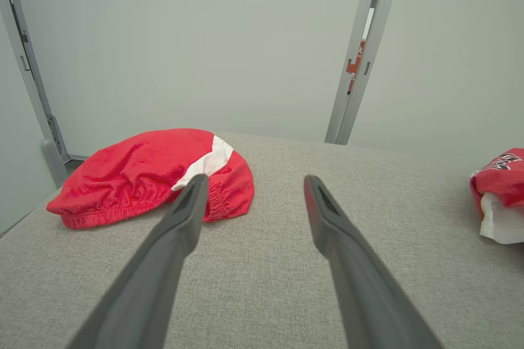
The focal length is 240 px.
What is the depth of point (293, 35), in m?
0.642
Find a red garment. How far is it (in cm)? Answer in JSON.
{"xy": [120, 185], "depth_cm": 27.5}
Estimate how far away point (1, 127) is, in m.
0.523
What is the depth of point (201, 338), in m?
0.175
